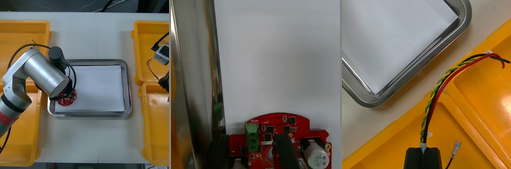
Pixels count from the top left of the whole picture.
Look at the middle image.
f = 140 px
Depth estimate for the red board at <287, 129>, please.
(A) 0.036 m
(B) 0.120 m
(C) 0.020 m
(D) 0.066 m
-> B
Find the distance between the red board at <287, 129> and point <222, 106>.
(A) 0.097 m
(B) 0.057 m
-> B
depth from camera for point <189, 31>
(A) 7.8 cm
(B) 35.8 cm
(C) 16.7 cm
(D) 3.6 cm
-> A
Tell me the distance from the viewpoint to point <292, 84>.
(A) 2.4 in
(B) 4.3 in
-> B
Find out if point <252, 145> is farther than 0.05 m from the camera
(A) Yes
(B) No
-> A
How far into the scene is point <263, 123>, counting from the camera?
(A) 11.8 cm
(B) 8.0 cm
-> A
